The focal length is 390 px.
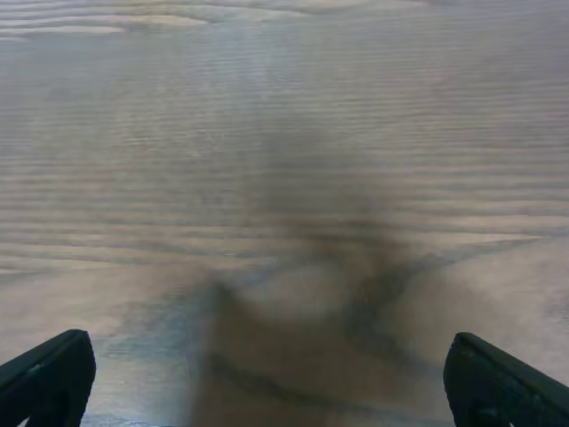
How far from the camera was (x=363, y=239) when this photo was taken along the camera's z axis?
0.198 m

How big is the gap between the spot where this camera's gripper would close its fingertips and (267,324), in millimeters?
87

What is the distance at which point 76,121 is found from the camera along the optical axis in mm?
236

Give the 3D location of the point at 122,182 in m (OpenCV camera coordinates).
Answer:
(-0.093, -0.018, 0.215)

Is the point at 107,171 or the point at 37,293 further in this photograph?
the point at 107,171

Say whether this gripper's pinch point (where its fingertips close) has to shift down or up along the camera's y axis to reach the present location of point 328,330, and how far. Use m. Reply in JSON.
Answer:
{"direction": "down", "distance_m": 0.020}

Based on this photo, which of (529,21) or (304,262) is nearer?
(304,262)

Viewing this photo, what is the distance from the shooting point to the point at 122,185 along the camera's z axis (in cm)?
21.4

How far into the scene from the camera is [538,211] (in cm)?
20.3

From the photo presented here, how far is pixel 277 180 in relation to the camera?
21.4 centimetres

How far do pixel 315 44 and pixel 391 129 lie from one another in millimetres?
84

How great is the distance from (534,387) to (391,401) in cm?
10.9

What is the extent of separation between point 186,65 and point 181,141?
0.063 metres

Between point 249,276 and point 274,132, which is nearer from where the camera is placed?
point 249,276

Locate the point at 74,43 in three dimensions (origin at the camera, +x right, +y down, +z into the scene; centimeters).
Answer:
(-15.2, -12.2, 26.8)

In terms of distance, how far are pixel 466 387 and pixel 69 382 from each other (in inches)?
3.52

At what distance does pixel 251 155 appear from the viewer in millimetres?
221

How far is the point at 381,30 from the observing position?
26.5cm

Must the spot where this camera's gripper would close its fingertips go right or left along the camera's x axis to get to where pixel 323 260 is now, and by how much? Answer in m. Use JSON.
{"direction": "right", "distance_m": 0.025}

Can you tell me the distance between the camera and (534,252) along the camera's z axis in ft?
0.634

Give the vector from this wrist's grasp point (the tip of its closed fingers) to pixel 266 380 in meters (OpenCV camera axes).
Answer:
(-0.002, 0.039, 0.074)

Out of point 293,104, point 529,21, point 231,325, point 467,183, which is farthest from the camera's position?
point 529,21

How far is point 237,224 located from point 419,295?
9.6cm

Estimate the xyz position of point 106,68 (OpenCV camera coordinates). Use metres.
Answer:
(-0.122, -0.099, 0.256)

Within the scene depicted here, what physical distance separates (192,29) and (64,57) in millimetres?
92

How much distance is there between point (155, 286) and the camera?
18.8cm

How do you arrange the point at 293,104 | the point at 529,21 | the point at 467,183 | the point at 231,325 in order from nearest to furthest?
the point at 231,325 < the point at 467,183 < the point at 293,104 < the point at 529,21
